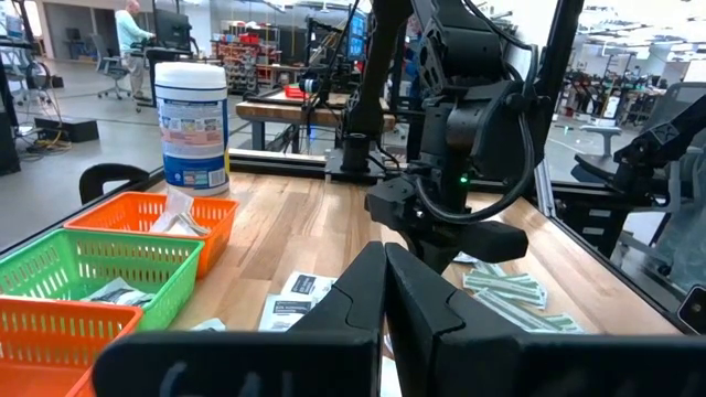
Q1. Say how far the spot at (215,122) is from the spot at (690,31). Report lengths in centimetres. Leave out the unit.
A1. 462.0

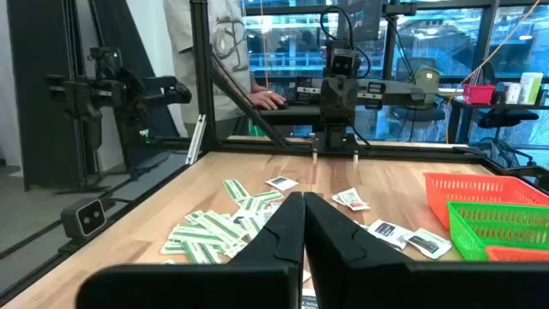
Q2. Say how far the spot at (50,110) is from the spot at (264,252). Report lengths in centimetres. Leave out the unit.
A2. 290.0

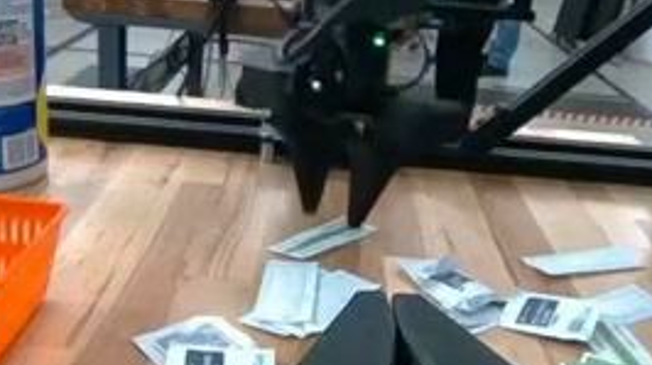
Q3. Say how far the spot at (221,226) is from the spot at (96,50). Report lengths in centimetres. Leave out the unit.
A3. 52.7

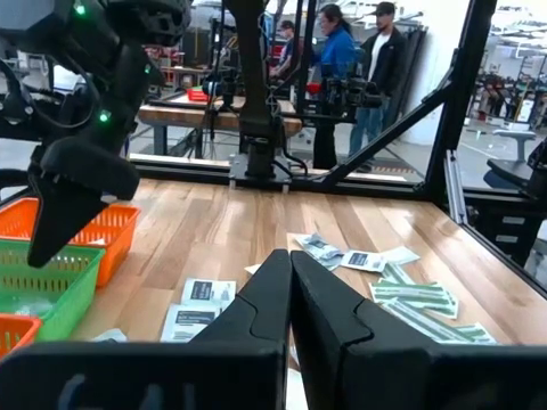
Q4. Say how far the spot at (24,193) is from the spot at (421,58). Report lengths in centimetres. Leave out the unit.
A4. 368.5

